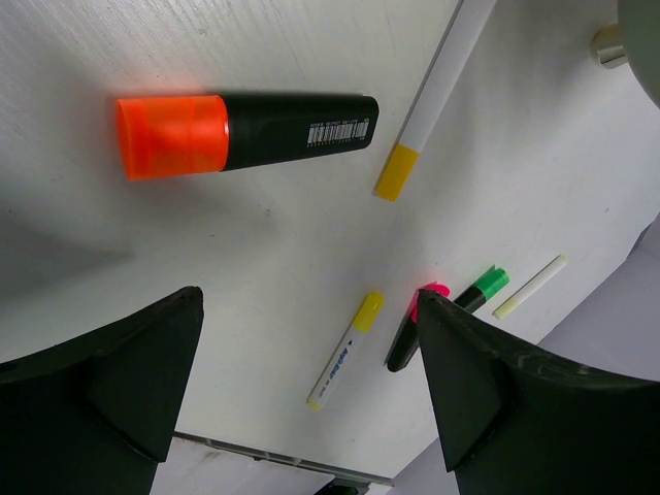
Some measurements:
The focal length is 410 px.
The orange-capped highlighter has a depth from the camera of 127 mm.
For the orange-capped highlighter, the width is 25 mm.
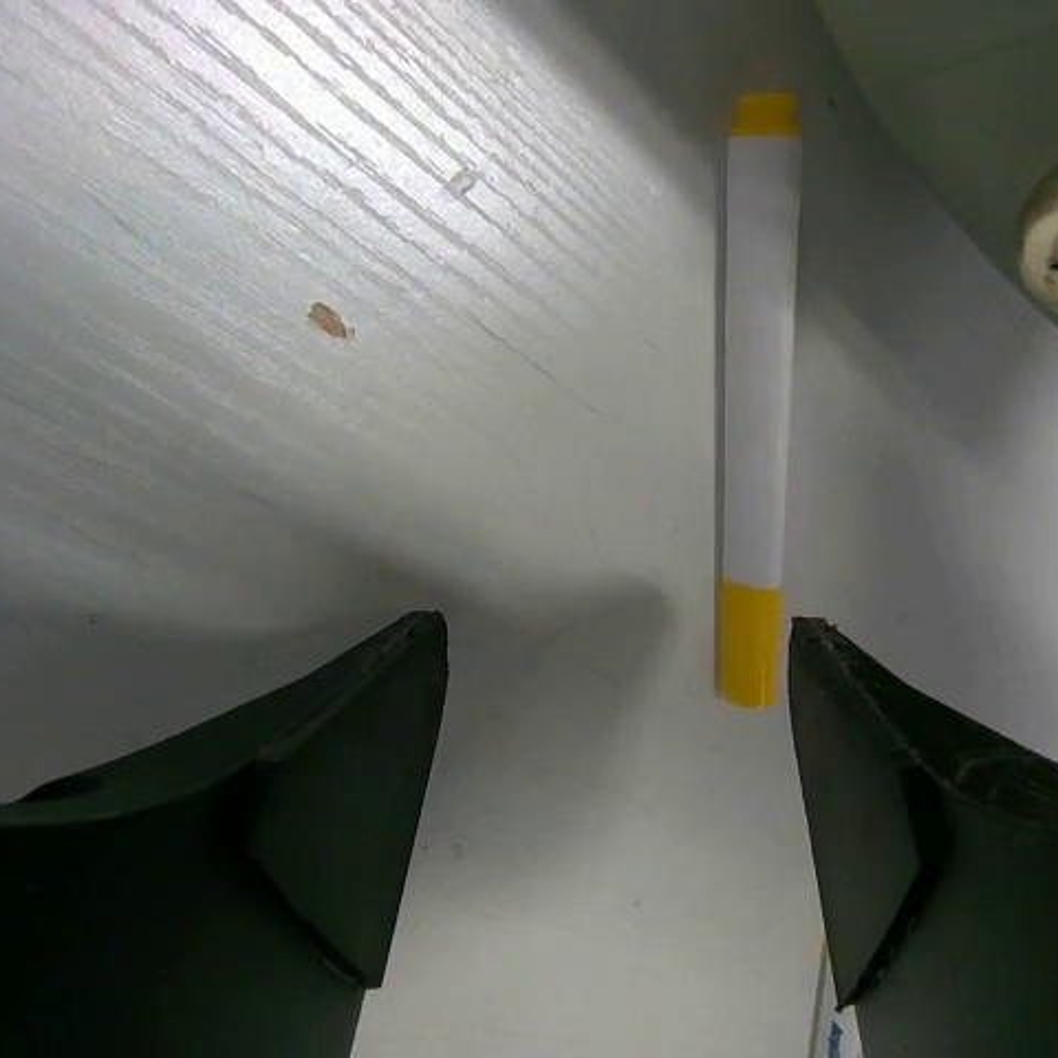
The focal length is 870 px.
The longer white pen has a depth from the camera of 148 mm.
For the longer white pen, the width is 12 mm.
